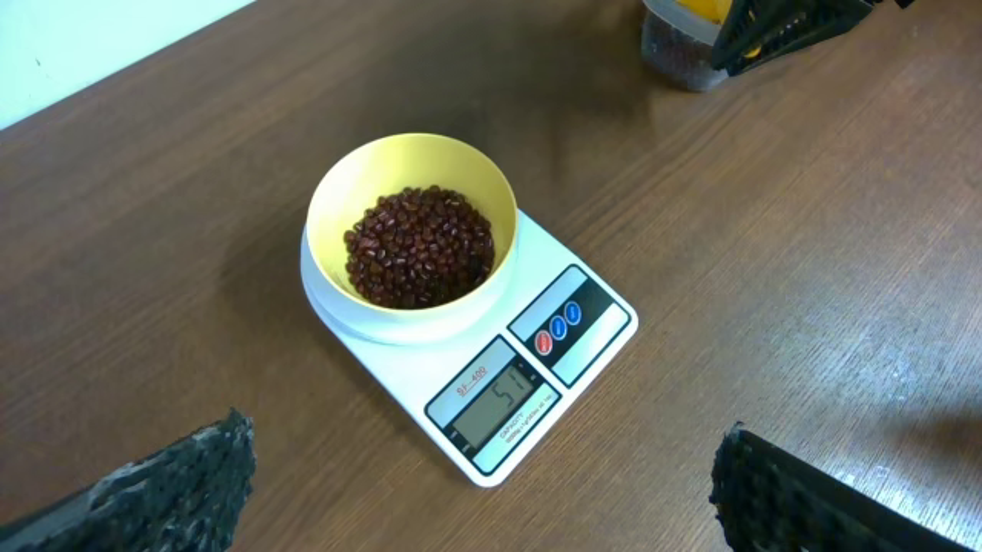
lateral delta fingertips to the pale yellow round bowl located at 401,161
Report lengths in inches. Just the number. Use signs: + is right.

-2.3

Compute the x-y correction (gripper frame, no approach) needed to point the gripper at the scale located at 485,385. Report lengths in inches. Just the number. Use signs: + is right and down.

[-0.1, 4.9]

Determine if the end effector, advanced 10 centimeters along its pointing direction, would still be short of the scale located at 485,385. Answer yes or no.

yes

